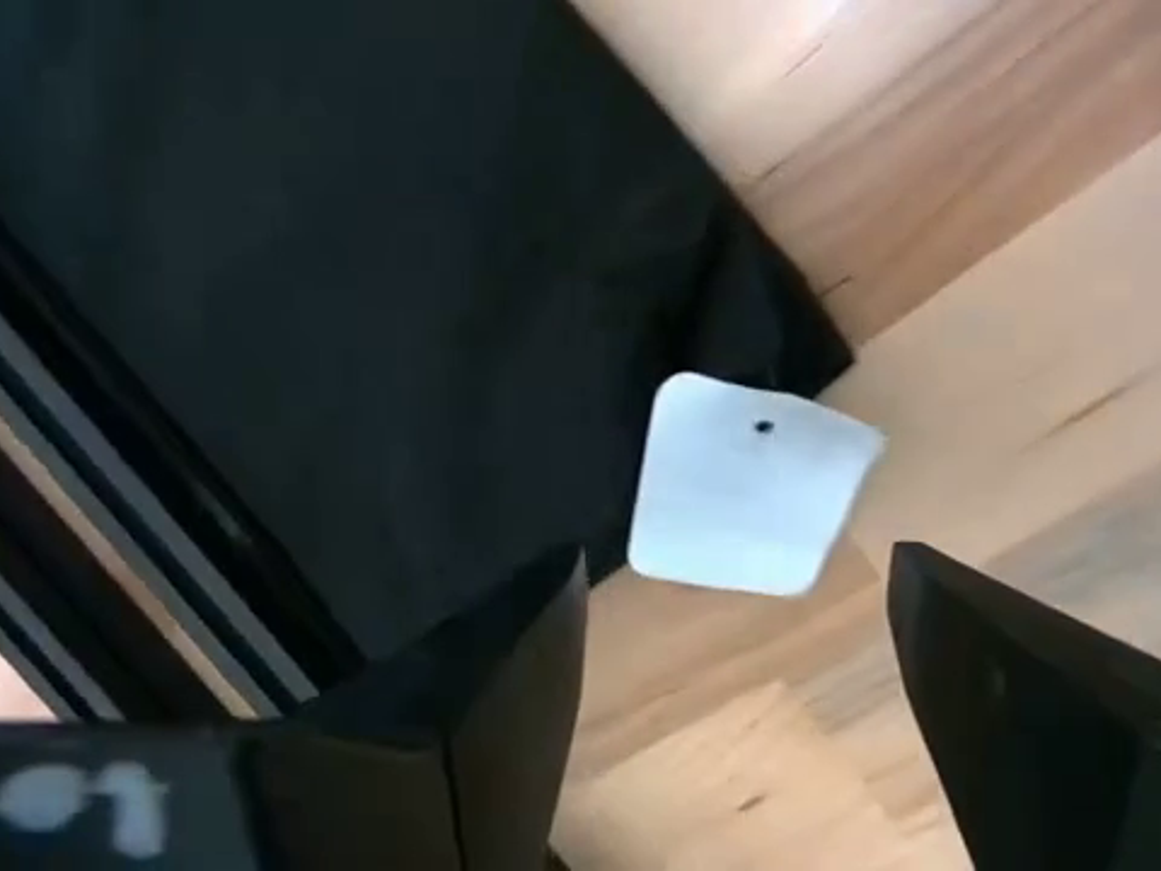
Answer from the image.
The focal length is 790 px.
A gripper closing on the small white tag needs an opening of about 1.5 inches.
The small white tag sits 5.4 inches from the camera.
